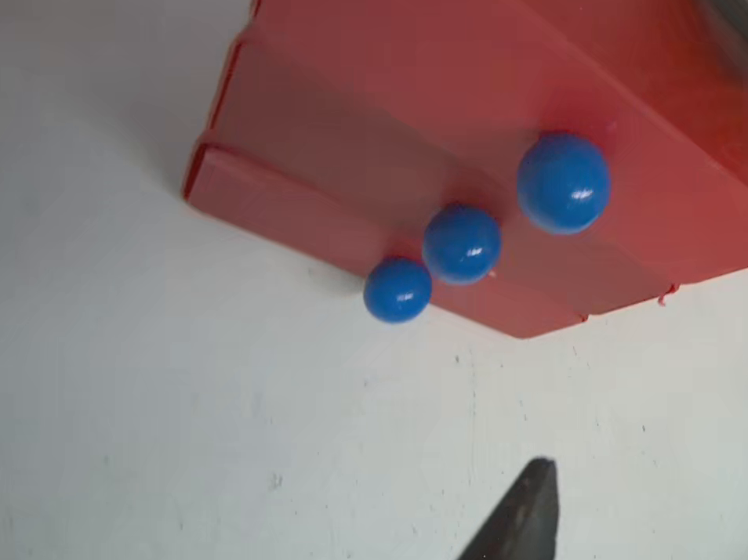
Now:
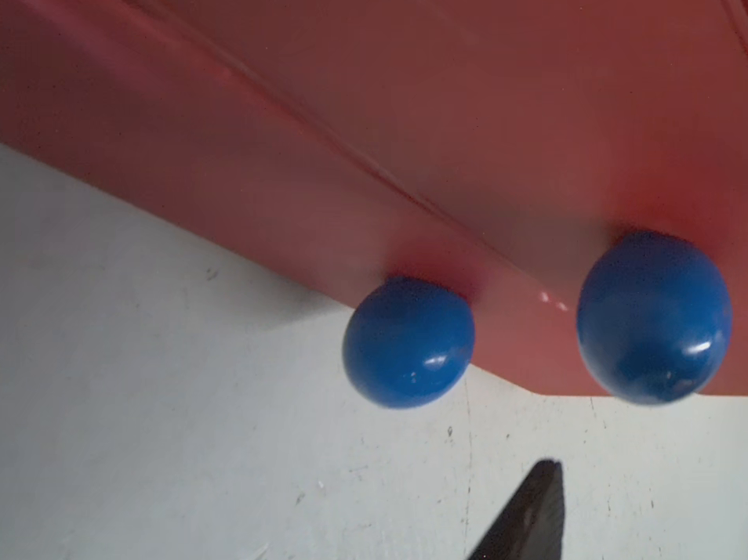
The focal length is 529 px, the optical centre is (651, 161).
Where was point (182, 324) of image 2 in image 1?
[298, 294]
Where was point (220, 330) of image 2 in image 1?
[316, 297]
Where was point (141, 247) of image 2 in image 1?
[277, 259]
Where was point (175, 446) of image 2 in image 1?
[300, 348]
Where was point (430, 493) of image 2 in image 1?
[446, 393]
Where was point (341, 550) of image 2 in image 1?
[390, 413]
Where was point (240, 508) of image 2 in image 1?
[333, 382]
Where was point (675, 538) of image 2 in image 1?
[679, 461]
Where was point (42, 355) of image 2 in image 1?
[243, 305]
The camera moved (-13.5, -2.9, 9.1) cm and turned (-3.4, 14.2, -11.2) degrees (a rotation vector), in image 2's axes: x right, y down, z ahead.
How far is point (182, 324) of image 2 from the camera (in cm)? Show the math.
Same point in image 1: (298, 294)
Lens distortion: small, but non-square pixels can throw off triangulation
Estimated depth ≈ 12.5 cm
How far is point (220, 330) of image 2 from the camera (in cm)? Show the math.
Same point in image 1: (316, 297)
Lens distortion: small, but non-square pixels can throw off triangulation
Estimated depth ≈ 13.2 cm
